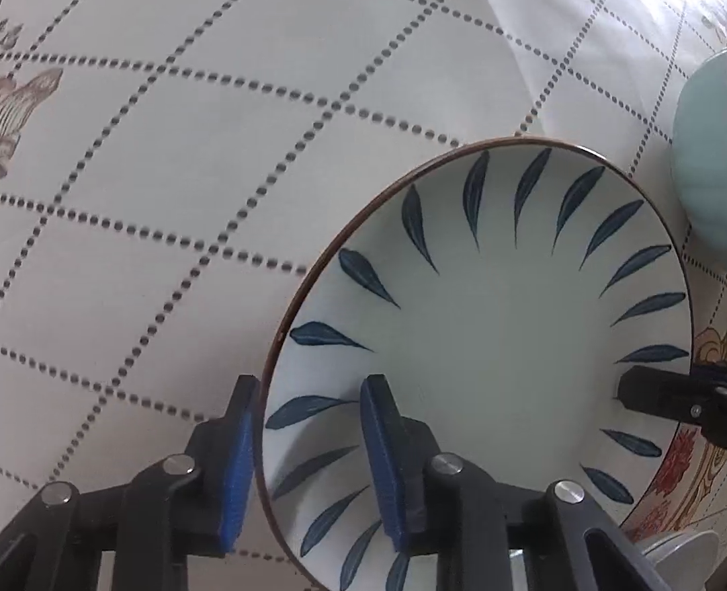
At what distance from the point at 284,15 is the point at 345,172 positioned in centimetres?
6.5

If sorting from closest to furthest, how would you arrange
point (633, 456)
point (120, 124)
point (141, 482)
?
point (141, 482) → point (120, 124) → point (633, 456)

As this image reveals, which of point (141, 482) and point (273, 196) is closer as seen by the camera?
point (141, 482)

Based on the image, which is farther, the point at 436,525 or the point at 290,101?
the point at 290,101

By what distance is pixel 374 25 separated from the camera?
0.425 feet

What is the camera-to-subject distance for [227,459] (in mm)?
80

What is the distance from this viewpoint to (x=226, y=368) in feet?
0.427

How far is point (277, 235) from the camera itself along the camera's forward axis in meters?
0.130

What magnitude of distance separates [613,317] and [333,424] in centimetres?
12.1

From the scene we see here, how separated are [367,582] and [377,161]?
0.148 meters

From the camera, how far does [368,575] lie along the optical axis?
0.407 feet

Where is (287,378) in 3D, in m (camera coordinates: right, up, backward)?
(-0.021, -0.023, -0.112)

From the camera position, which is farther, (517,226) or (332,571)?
(517,226)

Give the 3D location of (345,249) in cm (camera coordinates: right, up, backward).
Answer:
(-0.5, 1.3, -11.3)

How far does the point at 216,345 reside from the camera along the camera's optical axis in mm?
129

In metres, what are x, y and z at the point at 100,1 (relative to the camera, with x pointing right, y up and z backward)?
(-0.098, 0.116, -0.105)

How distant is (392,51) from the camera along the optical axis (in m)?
0.132

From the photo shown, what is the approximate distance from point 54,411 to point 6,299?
4.7cm

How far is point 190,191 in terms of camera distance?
12.2cm

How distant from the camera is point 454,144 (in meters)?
0.140

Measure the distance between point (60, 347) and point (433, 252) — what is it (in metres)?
0.134

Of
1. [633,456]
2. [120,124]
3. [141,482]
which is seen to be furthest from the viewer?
[633,456]

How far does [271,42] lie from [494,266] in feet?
0.366
